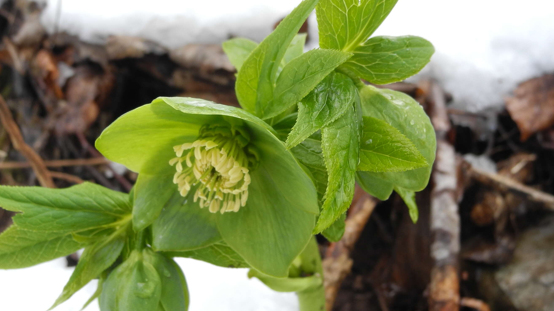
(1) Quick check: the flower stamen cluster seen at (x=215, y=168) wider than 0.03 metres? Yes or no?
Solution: no
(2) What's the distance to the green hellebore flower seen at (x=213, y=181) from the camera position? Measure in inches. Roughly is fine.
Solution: Maybe 5 inches.
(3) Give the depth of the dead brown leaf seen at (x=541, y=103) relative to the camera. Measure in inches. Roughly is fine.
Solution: About 9 inches.
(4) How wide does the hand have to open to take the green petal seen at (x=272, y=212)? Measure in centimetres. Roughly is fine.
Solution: 2 centimetres wide.
